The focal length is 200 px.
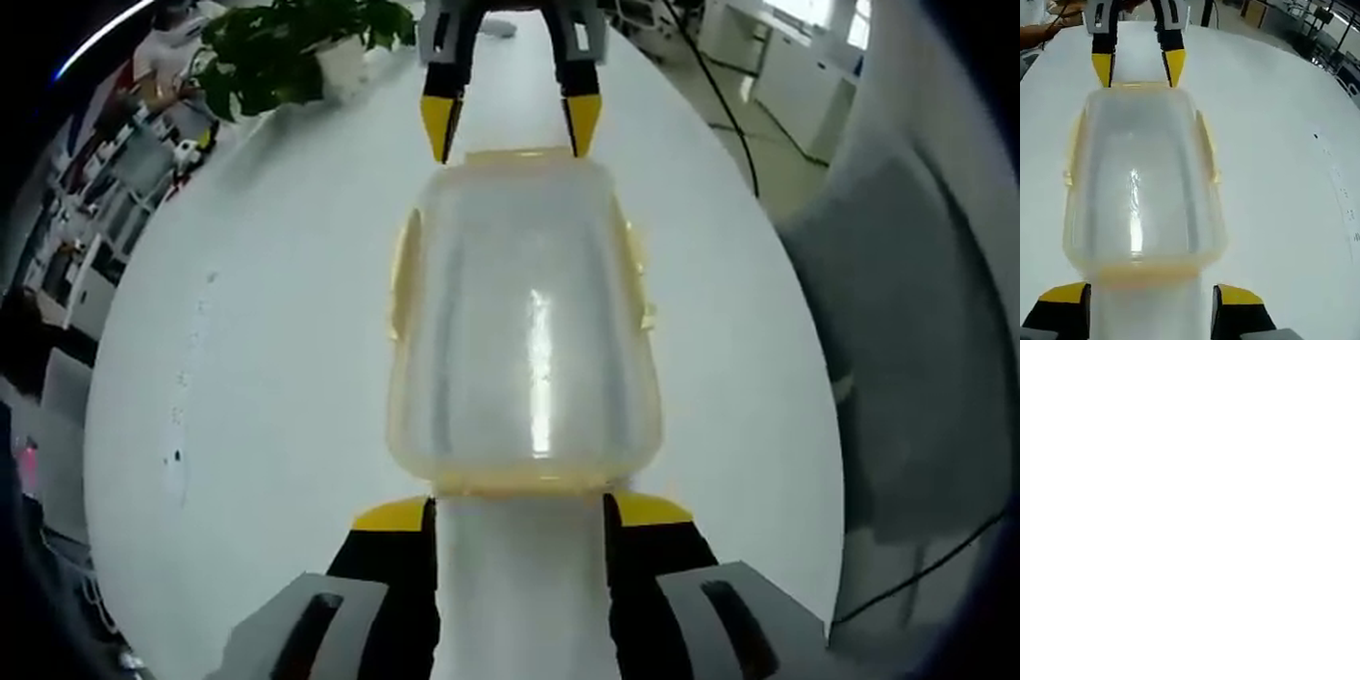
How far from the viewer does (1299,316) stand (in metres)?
0.175

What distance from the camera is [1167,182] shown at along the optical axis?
0.739 ft

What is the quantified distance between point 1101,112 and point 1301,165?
32.0 centimetres

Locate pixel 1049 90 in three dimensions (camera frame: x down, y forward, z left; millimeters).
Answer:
(-147, 269, 232)

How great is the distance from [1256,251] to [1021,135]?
1.125 ft

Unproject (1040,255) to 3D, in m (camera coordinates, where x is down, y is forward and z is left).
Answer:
(0.084, 0.147, 0.144)

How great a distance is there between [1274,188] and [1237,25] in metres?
4.371

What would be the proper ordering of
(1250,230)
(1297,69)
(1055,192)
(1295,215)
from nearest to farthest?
(1055,192) < (1250,230) < (1295,215) < (1297,69)

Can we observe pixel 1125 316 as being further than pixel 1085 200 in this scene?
No

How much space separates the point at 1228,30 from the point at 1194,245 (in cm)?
377.1

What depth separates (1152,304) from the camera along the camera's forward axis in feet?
0.508

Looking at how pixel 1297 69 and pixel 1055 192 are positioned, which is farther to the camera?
pixel 1297 69

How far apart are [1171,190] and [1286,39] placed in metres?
5.728

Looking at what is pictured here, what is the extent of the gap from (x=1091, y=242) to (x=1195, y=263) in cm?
10.5

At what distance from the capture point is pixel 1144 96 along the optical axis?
0.967 feet

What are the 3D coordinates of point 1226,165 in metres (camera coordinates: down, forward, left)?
(-0.005, 0.258, -0.047)

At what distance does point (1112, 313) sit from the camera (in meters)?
0.140

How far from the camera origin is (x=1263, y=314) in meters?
0.067

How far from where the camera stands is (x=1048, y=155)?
20.6 cm

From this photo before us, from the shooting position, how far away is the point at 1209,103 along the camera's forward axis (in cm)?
31.9

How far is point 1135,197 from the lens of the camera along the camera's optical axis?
207 mm

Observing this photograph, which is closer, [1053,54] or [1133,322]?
[1133,322]

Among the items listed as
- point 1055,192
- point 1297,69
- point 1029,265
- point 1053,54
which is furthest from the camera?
point 1297,69
